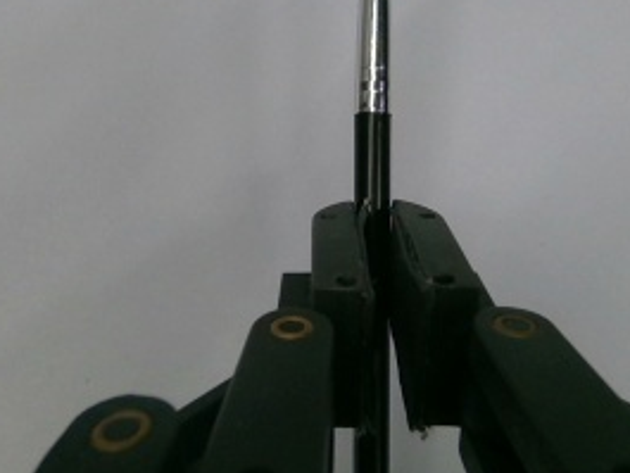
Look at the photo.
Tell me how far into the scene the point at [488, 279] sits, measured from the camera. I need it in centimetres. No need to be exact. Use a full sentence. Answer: From the viewpoint of this photo, the point at [488, 279] is 14 cm away.
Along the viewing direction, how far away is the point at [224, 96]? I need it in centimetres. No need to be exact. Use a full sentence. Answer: Seen from the camera, the point at [224, 96] lies at a depth of 15 cm.
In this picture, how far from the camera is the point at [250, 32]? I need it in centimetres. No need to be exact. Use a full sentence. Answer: The distance from the camera to the point at [250, 32] is 15 cm.
